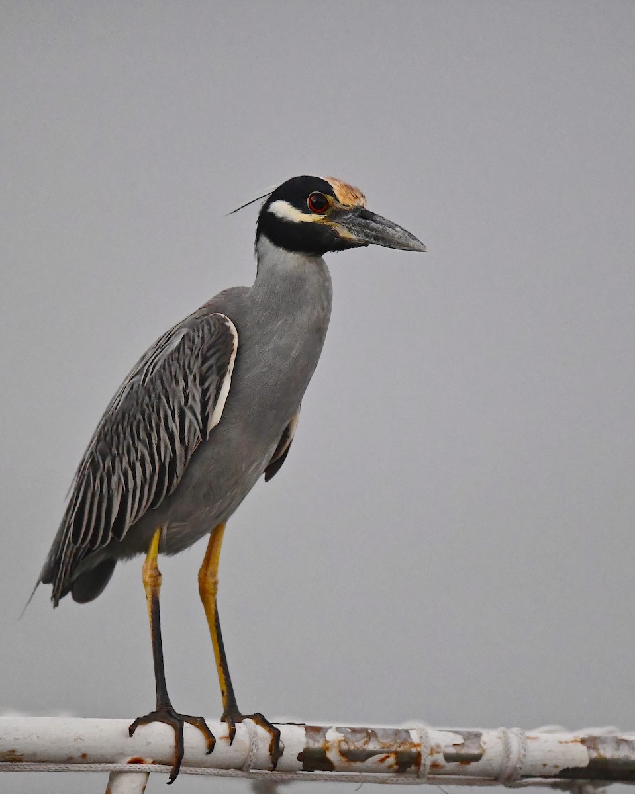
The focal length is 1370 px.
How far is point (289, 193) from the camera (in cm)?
108.2
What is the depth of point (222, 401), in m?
1.052
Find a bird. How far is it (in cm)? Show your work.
Location: (212, 423)
Edges: (131, 733), (326, 180)
Size in the image = √((326 - 131)² + (733 - 180)²) = 586 px
Physical size ≈ 46.0 cm
Depth = focal length × physical size / size in the image = 1370 × 46.0 / 586 = 107.5 cm
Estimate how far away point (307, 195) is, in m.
1.073
